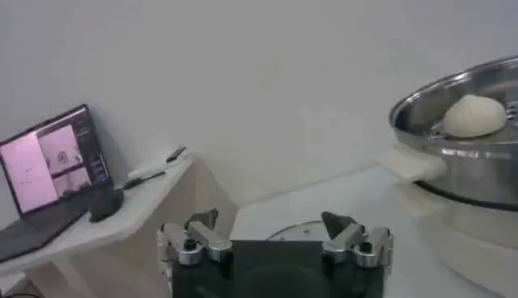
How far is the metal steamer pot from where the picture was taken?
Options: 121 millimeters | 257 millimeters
257 millimeters
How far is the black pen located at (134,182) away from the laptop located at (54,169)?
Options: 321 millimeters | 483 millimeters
321 millimeters
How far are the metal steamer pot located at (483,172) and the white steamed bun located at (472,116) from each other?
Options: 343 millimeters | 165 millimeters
165 millimeters
